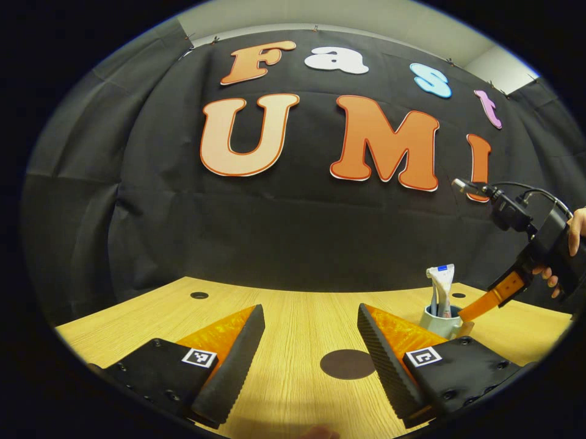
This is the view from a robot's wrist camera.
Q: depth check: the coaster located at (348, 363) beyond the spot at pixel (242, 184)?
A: Nope
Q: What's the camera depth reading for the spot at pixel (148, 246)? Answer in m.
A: 0.526 metres
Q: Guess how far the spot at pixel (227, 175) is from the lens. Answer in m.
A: 0.543 metres
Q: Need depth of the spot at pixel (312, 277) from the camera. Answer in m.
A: 0.585 metres
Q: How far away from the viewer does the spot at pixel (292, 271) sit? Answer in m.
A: 0.583 metres
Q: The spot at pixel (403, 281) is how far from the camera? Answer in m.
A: 0.576 metres
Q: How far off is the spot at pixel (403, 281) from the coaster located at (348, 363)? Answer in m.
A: 0.448 metres
